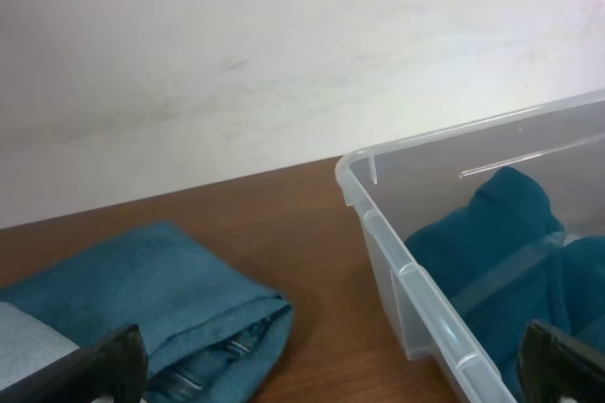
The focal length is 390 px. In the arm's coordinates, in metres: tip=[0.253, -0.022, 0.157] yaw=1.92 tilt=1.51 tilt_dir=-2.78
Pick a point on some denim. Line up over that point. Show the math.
Denim: pixel (149, 281)
Going straight down, the gripper lands: below the picture
Error right in the picture ≈ -0.177 m
Error up in the picture ≈ 0.181 m
Picture right, in the arm's axes = (cos(yaw), sin(yaw)) = (cos(1.92), sin(1.92)) = (-0.342, 0.940)
Picture up, in the arm's axes = (-sin(yaw), cos(yaw)) = (-0.940, -0.342)
Move = error right × picture right + error up × picture up = -0.177 × (-0.342, 0.940) + 0.181 × (-0.940, -0.342) = (-0.110, -0.228) m
New position = tip + move = (0.253, -0.022) + (-0.110, -0.228) = (0.143, -0.250) m
Length of the move = √((-0.110)² + (-0.228)²) = 0.253 m
Lined up before moving (within 0.02 m)? 0.253 ≥ 0.02, so no
